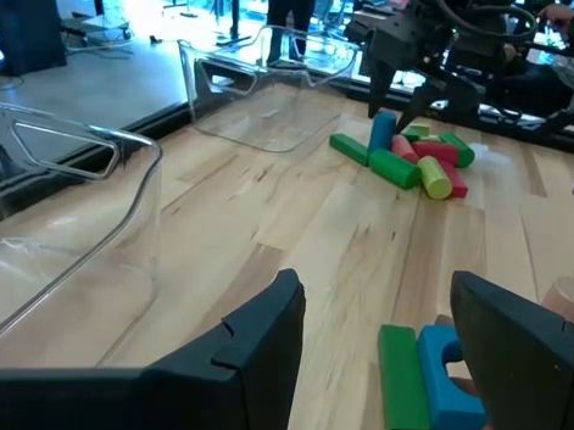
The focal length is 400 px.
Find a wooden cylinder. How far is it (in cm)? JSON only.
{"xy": [572, 299], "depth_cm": 26.1}
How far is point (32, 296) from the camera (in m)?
0.268
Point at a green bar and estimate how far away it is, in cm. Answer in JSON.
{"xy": [406, 414], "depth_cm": 22.5}
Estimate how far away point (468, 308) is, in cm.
9.5
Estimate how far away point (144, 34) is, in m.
3.865
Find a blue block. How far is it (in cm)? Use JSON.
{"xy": [457, 418], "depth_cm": 21.8}
